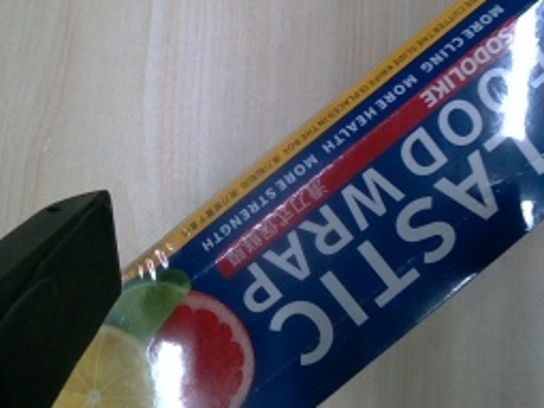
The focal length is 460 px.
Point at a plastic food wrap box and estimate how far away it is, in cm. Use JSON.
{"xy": [427, 169], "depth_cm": 10.2}
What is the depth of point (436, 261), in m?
0.103
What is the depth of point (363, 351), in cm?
10.2
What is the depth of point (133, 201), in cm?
15.9
